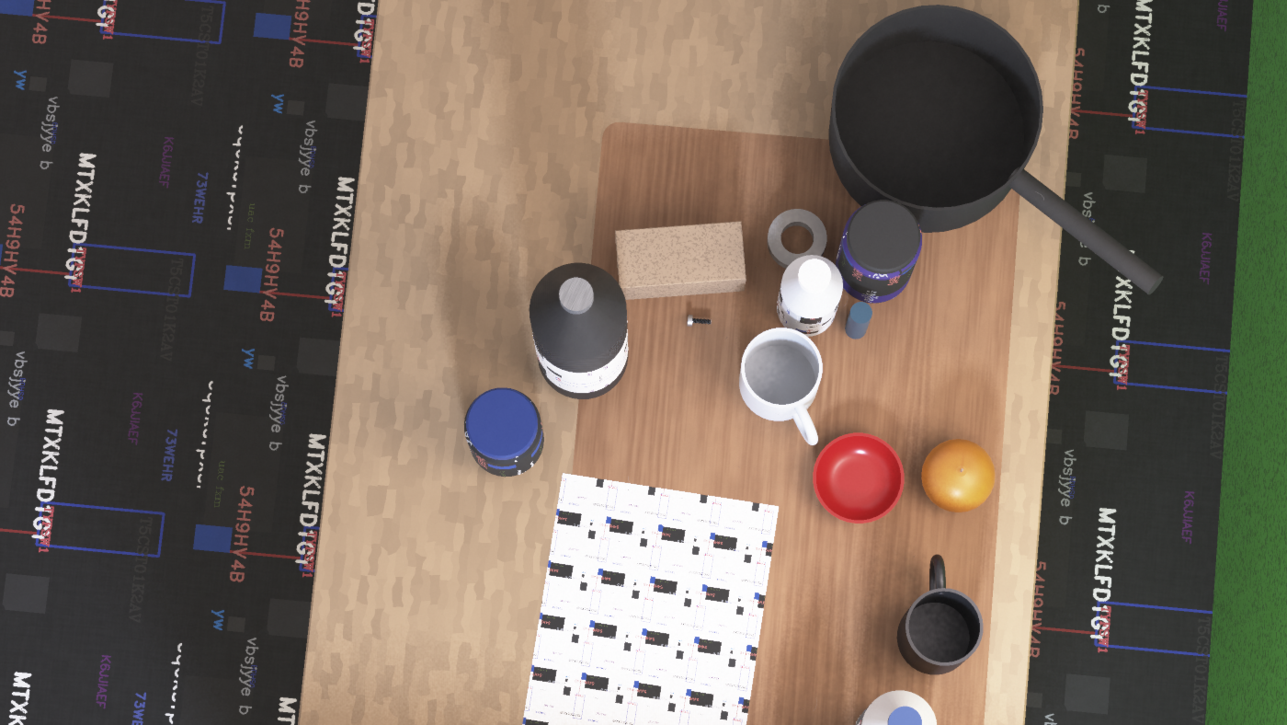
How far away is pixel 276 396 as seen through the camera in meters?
4.150

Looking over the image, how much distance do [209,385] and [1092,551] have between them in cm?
109.8

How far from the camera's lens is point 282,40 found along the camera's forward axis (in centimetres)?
422.5

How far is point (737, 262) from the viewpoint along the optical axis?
3.227 meters

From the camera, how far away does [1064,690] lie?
4.088m

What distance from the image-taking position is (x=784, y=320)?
3253 mm

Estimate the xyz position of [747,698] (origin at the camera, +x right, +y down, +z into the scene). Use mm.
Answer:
(99, 320, 3219)

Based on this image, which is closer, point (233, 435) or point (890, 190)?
point (890, 190)

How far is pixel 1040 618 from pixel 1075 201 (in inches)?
20.43

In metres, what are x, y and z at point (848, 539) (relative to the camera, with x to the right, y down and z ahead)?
(0.196, 0.170, 3.245)

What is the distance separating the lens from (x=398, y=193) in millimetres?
3303

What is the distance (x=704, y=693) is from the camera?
3.220m

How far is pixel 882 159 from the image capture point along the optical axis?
10.838 ft

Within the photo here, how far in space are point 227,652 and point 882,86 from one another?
1241mm

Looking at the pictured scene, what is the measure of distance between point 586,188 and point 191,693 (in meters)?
1.087

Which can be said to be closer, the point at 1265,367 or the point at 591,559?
the point at 591,559

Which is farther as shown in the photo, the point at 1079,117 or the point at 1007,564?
the point at 1079,117
